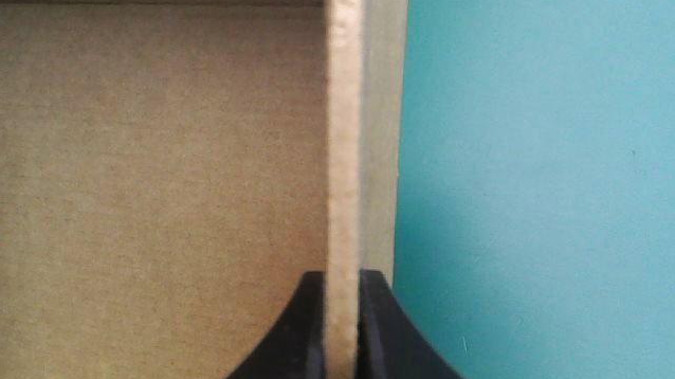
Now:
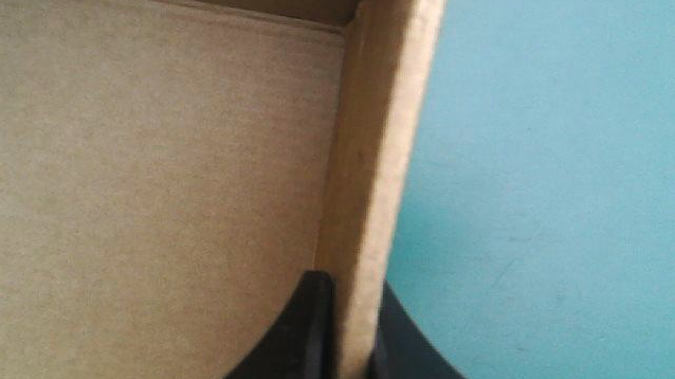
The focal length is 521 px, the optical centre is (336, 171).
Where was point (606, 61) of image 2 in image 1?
[517, 165]
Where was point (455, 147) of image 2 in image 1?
[436, 201]
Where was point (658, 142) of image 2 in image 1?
[544, 208]
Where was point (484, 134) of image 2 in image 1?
[451, 196]
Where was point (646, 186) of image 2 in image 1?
[537, 231]
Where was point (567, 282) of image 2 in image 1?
[491, 278]
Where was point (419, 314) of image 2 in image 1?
[409, 286]
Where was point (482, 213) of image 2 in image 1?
[448, 235]
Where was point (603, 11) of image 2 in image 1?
[516, 141]
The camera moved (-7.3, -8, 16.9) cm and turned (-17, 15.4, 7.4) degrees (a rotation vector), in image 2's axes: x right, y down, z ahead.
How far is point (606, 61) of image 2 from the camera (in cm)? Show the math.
Match in image 1: (517, 165)
Lens distortion: small
Corrected for the turn = (517, 165) rotated by (17, -15.4, -7.4) degrees = (363, -5)
Disparity in x = 363 − 606 = -243 px
Pixels from centre = 363 − 336 = 27 px
Depth = (focal length × move right − pixels from centre × move ahead) ÷ disparity = (521 × (-7.3) − 27 × 16.9) ÷ (-243) = (-3803.3 − 456.3) ÷ (-243) = -4259.6 ÷ (-243) = 17.5 cm
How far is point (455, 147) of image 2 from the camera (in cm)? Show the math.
Match in image 1: (436, 201)
Lens distortion: small
Corrected for the turn = (436, 201) rotated by (17, -15.4, -7.4) degrees = (288, 40)
Disparity in x = 288 − 455 = -167 px
Pixels from centre = 288 − 336 = -48 px
Depth = (focal length × move right − pixels from centre × move ahead) ÷ disparity = (521 × (-7.3) − (-48) × 16.9) ÷ (-167) = (-3803.3 − (-811.2)) ÷ (-167) = -2992.1 ÷ (-167) = 17.9 cm
